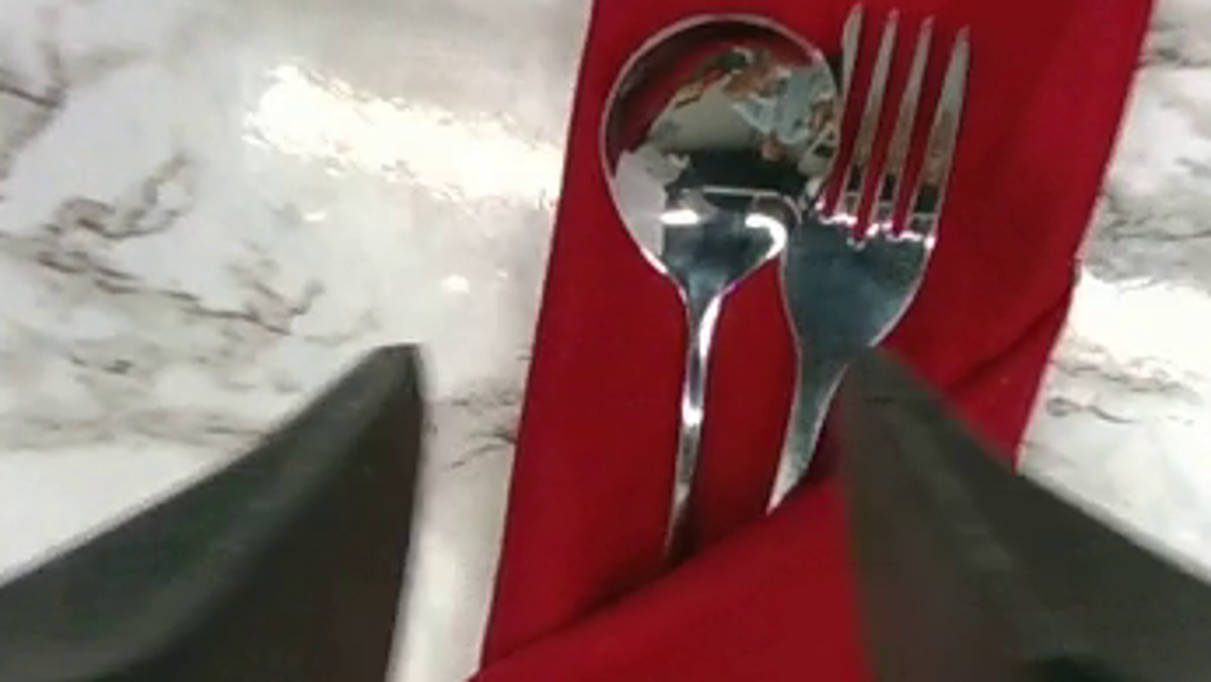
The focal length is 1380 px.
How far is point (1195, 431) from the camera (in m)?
0.233
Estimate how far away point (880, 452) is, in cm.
11.5
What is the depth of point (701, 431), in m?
0.226
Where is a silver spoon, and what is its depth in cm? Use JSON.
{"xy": [726, 106], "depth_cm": 20.7}
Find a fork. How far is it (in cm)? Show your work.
Location: (859, 257)
Opposite edges: (782, 497), (930, 23)
Apparent size = sqrt((930 - 782)**2 + (497 - 23)**2) = 497 px
True size ~ 8.1 cm
Depth = focal length * true size / apparent size = 1380 * 8.1 / 497 = 22.5 cm
